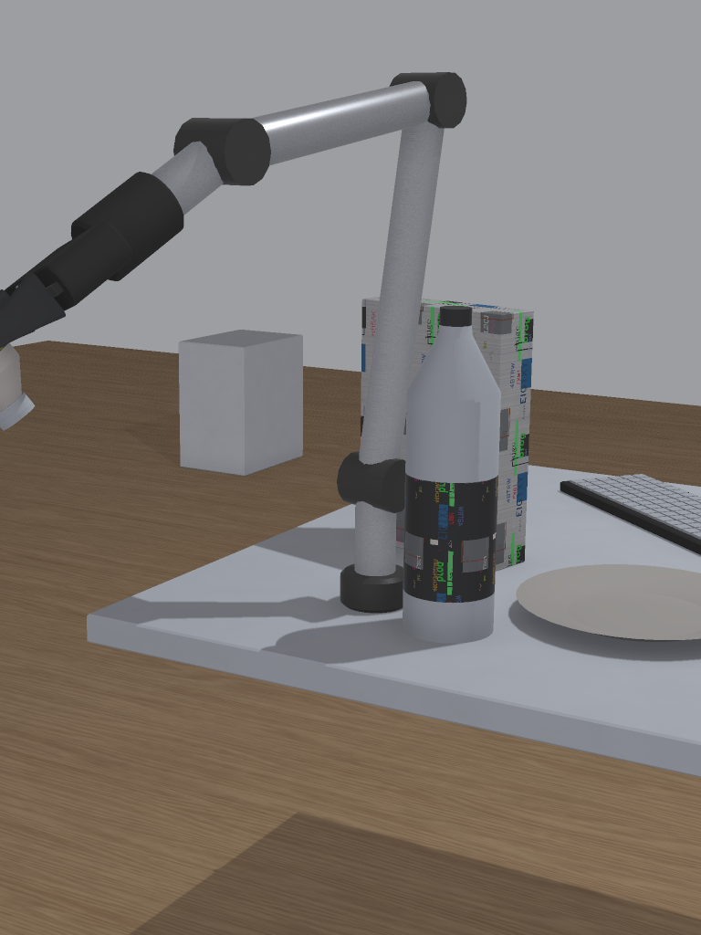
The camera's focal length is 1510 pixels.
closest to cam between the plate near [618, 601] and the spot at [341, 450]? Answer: The plate near [618, 601].
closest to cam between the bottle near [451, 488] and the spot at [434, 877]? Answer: The bottle near [451, 488].
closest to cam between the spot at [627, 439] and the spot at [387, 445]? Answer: The spot at [387, 445].
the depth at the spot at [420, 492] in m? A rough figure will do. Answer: 1.4 meters.
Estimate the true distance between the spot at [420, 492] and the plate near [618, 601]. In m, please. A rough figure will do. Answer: 0.3 meters.
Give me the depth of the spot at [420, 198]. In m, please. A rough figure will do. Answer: 1.5 meters.
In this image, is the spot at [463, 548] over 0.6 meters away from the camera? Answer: Yes.
